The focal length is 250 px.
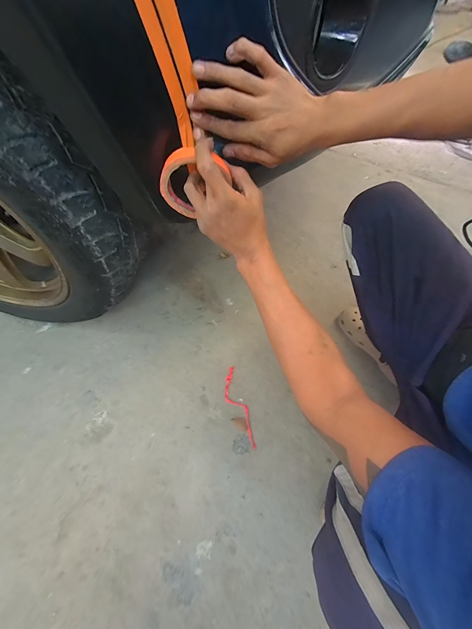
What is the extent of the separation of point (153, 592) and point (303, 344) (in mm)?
560

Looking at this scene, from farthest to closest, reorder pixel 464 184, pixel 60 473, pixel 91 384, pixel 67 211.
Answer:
pixel 464 184, pixel 91 384, pixel 60 473, pixel 67 211

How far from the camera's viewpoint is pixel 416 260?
0.394 meters

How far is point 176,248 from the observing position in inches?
37.64

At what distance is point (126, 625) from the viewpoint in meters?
0.444

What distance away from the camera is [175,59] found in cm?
27.0

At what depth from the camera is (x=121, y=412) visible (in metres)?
0.643

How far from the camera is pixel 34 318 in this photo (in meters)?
0.749

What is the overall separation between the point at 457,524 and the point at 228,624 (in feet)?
1.702

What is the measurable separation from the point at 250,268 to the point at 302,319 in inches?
4.03

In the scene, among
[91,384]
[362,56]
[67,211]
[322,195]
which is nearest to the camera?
[67,211]

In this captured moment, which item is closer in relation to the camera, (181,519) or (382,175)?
(181,519)

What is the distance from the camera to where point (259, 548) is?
505 mm

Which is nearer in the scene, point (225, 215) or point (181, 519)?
point (225, 215)

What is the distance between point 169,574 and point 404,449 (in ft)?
1.784

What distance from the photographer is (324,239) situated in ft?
3.153

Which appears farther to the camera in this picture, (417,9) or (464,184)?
(464,184)

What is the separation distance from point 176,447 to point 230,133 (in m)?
0.630

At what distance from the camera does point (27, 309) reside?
0.720 metres

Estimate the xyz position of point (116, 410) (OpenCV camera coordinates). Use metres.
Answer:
(-0.308, 0.248, 0.645)

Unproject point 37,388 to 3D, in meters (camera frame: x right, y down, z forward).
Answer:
(-0.528, 0.196, 0.667)

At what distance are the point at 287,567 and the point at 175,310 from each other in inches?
26.14

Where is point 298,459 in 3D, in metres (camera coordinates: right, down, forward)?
(0.146, 0.338, 0.586)
